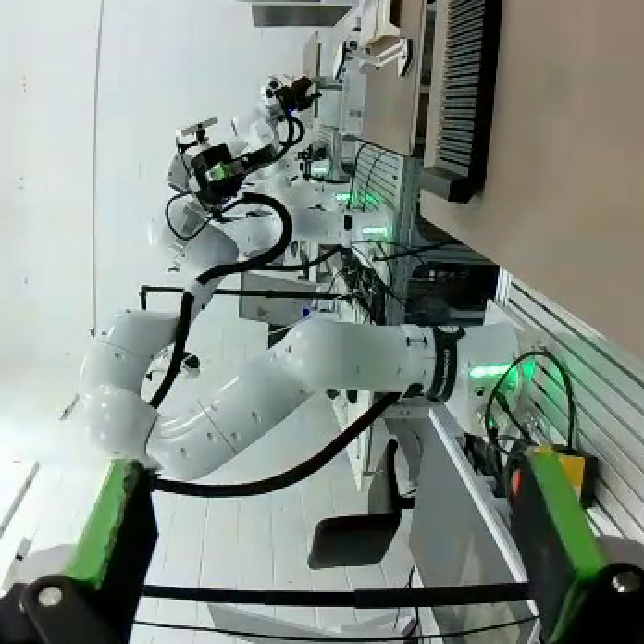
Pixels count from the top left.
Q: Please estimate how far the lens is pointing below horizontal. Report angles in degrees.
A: 6 deg.
